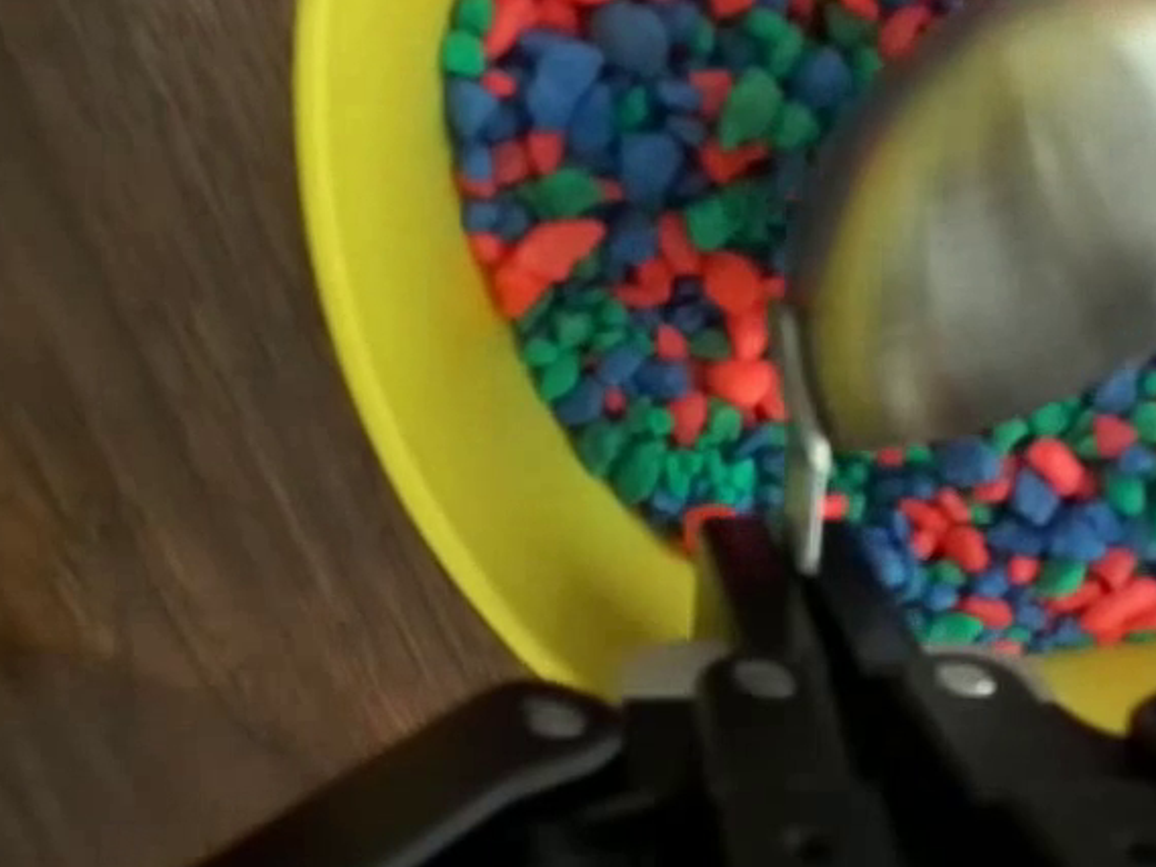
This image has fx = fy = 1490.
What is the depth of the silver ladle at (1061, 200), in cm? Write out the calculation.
Real size ≈ 3.5 cm
Endpoints: (957, 15), (1151, 358)
Size in pixels = √((1151 - 957)² + (358 - 15)²) = 394 px
Distance from the camera = focal length · real size / size in pixels = 1490 · 3.5 / 394 = 13.2 cm
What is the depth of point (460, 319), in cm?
16.9
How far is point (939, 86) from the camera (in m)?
0.132
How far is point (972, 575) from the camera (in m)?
0.187
